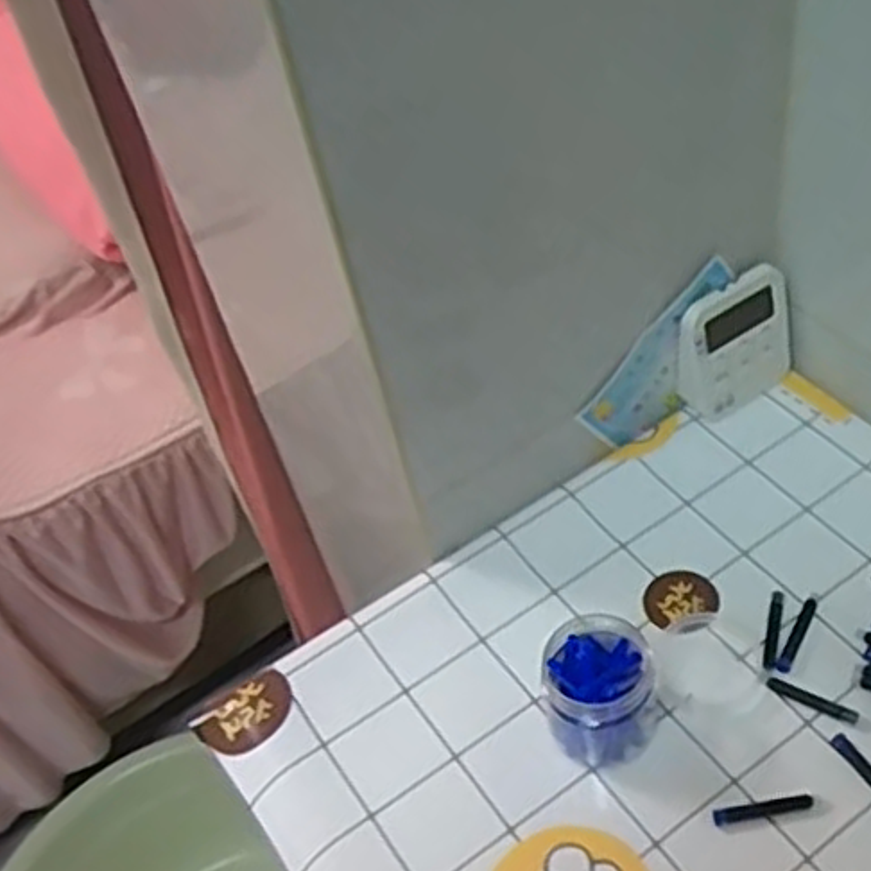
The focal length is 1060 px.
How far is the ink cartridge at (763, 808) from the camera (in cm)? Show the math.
Endpoints: (712, 818), (815, 802)
Physical size ≈ 4.8 cm
Size in the image = √((815 − 712)² + (818 − 802)²) = 104 px
Depth = focal length × physical size / size in the image = 1060 × 4.8 / 104 = 48.9 cm
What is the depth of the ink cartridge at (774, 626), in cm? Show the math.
Endpoints: (778, 590), (768, 673)
Physical size ≈ 4.3 cm
Size in the image = √((778 − 768)² + (673 − 590)²) = 84 px
Depth = focal length × physical size / size in the image = 1060 × 4.3 / 84 = 54.3 cm
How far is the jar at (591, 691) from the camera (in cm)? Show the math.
Endpoints: (598, 615), (598, 768)
Physical size ≈ 7.3 cm
Size in the image = 768 − 615 = 153 px
Depth = focal length × physical size / size in the image = 1060 × 7.3 / 153 = 50.6 cm
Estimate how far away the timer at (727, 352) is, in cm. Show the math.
Endpoints: (769, 264), (699, 418)
Physical size ≈ 10.2 cm
Size in the image = √((769 − 699)² + (418 − 264)²) = 169 px
Depth = focal length × physical size / size in the image = 1060 × 10.2 / 169 = 64.0 cm
